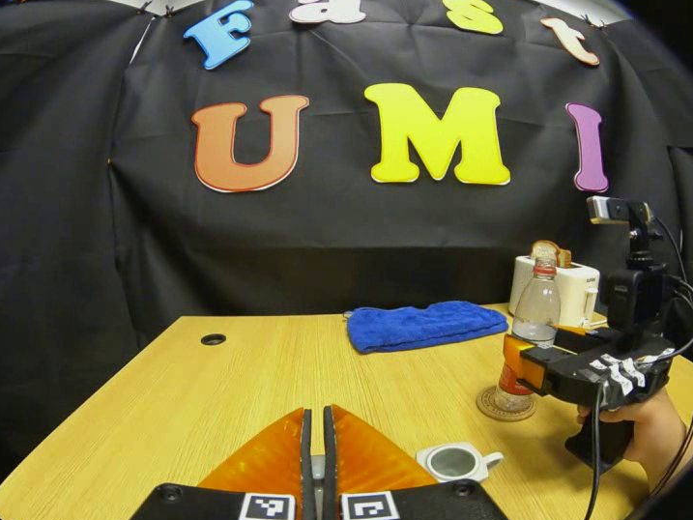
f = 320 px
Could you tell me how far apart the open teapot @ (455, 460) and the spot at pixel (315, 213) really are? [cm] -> I get 59.1 centimeters.
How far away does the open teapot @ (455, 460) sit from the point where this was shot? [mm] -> Somewhere near 189 millimeters.
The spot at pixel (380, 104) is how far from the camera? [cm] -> Somewhere near 64.1 centimeters.
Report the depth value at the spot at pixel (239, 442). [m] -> I'd say 0.270 meters.
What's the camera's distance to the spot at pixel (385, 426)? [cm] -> I'd say 31.4 centimeters.
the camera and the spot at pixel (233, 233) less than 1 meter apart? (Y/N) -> Y
